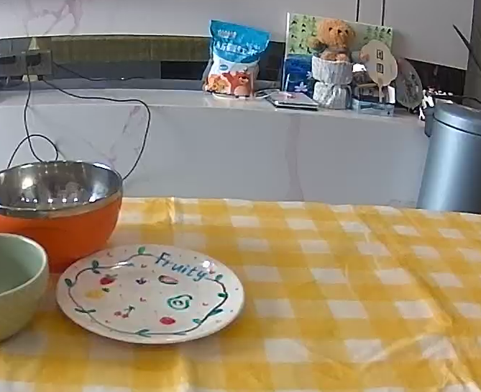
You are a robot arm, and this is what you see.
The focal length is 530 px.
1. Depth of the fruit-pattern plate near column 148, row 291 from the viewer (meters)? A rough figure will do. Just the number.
0.42
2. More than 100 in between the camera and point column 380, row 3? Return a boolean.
false
